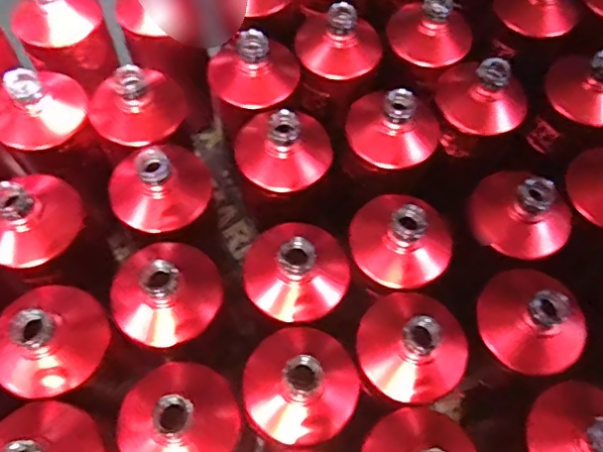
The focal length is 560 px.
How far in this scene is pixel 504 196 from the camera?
460 millimetres

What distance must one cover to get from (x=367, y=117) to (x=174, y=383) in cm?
28.3

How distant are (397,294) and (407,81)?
227 mm

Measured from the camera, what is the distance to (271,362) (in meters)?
0.409

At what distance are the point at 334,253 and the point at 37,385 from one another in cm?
23.6

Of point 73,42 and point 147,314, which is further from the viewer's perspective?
point 73,42

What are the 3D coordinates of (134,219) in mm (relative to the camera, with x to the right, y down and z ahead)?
(-133, -5, 442)

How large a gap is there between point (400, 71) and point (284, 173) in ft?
0.554

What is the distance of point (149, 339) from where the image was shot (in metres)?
0.404

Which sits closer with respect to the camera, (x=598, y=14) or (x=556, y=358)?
(x=556, y=358)

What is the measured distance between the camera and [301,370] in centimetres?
37.7

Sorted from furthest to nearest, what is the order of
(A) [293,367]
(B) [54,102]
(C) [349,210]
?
(C) [349,210] → (B) [54,102] → (A) [293,367]

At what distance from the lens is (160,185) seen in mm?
441

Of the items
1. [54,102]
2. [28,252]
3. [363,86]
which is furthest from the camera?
[363,86]

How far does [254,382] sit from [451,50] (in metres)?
0.358

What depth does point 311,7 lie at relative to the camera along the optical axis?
57.7cm

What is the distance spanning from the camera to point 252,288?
43.0 cm

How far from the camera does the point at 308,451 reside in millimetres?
379

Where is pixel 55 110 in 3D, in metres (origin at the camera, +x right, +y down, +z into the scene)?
(-0.218, -0.102, 0.491)

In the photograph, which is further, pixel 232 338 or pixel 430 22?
pixel 232 338

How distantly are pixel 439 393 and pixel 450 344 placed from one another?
0.120 ft

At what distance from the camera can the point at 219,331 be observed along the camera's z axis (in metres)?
0.571

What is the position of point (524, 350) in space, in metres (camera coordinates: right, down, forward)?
(0.162, 0.090, 0.404)
